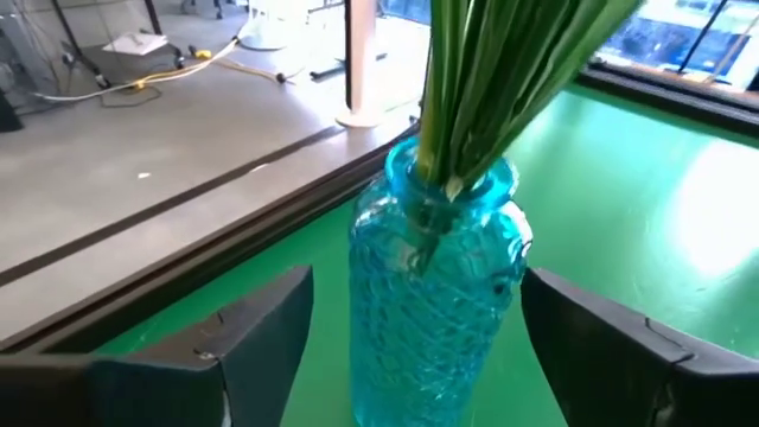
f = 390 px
TCP lateral offset to the blue vase seen at (439, 248): Right by 4 millimeters.
Own-frame vertical end effector shift toward the blue vase seen at (439, 248): Up.
